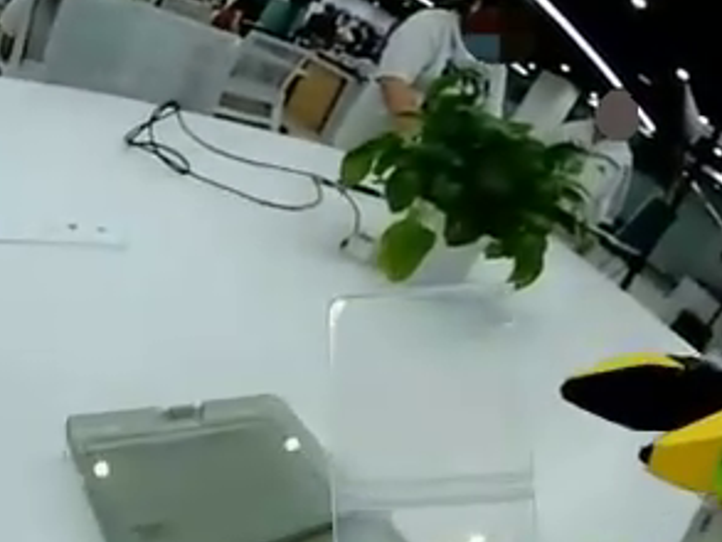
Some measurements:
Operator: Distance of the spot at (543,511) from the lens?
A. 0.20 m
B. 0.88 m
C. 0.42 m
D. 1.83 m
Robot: C
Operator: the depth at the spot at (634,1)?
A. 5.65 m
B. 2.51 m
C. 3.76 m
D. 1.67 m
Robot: C
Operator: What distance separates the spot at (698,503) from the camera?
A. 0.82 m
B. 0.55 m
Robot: B
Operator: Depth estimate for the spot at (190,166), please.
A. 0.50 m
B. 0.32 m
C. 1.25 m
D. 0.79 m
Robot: D
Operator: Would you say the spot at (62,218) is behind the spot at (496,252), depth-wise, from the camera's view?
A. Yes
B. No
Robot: B
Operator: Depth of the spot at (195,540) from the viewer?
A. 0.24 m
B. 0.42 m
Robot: A
